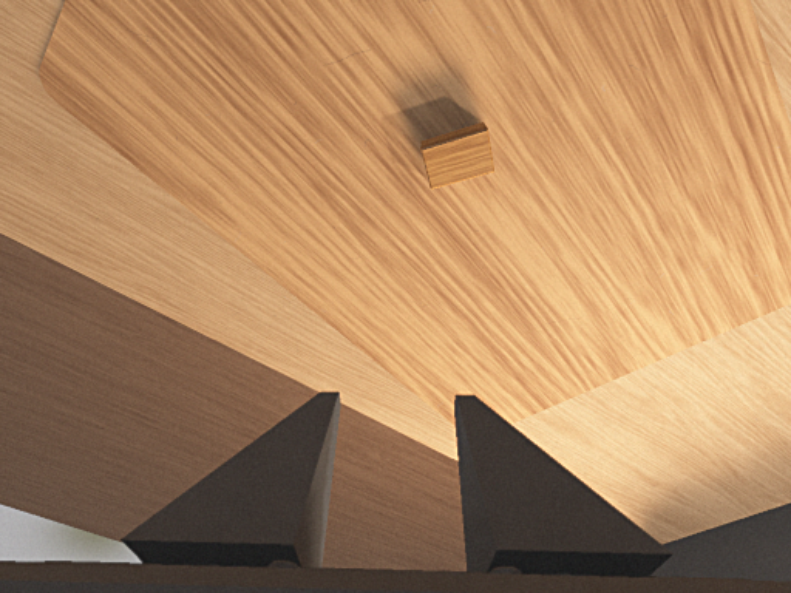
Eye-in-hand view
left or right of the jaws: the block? right
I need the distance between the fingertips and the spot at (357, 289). 289mm
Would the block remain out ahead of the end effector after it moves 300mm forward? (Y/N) N
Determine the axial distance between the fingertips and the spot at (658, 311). 235mm
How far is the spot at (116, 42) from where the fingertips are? 358mm
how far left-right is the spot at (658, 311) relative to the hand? right 273mm
